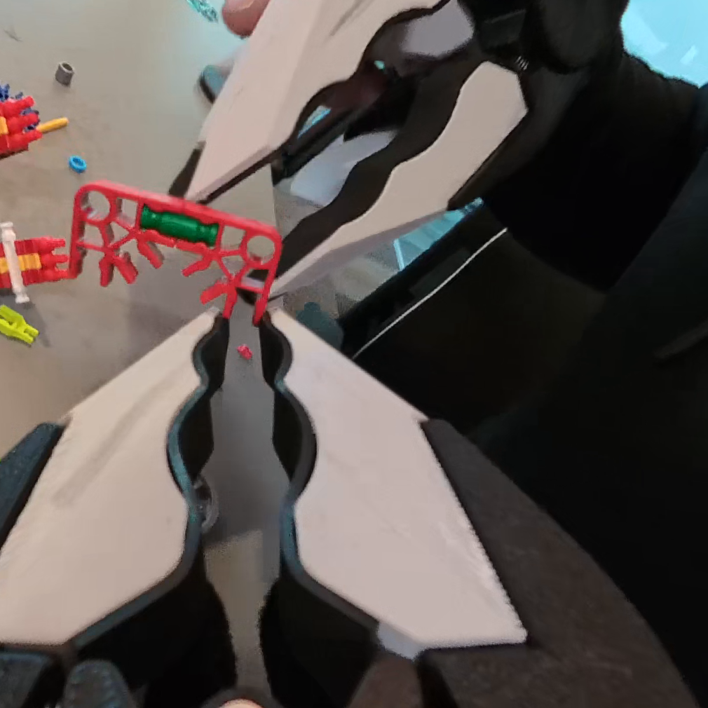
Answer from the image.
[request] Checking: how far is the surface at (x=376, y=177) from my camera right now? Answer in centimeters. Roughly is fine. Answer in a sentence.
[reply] Seen from the camera, the surface at (x=376, y=177) lies at a depth of 16 cm.
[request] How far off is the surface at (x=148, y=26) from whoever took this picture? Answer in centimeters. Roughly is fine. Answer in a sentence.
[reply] Seen from the camera, the surface at (x=148, y=26) lies at a depth of 43 cm.
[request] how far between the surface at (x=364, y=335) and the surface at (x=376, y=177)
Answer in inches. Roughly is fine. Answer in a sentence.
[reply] Between the surface at (x=364, y=335) and the surface at (x=376, y=177), the distance is 35 in.
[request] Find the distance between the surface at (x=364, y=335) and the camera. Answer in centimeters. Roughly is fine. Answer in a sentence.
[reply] The camera is separated from the surface at (x=364, y=335) by 104 cm.
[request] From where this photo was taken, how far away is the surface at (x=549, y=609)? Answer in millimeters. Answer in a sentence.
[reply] The surface at (x=549, y=609) has a depth from the camera of 71 mm.
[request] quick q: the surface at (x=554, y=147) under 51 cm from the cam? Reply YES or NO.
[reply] YES
